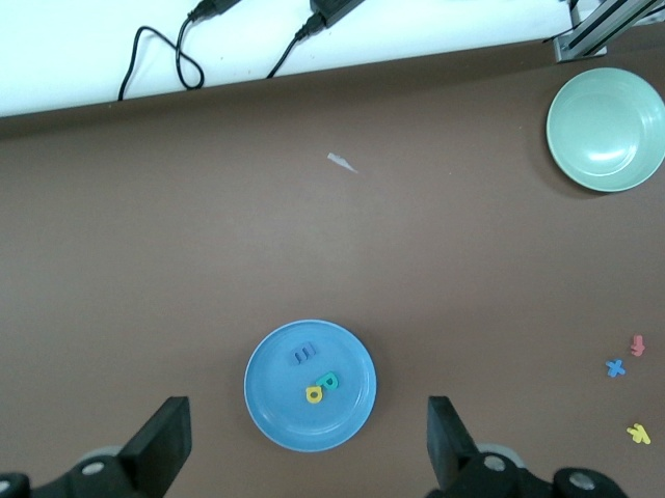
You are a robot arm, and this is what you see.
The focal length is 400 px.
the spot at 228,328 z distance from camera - 24.5 inches.
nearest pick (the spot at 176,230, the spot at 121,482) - The spot at 121,482.
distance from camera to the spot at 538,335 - 25.2 inches.
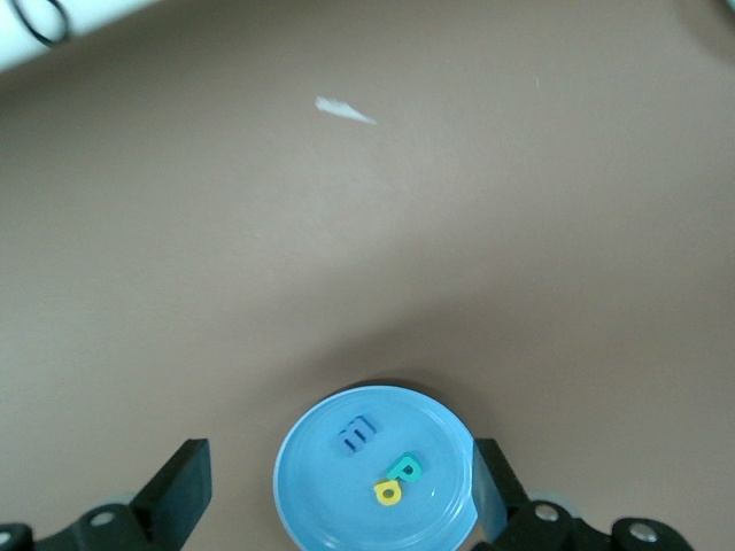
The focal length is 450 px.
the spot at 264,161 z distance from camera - 15.9 inches.
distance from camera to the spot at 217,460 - 17.3 inches.
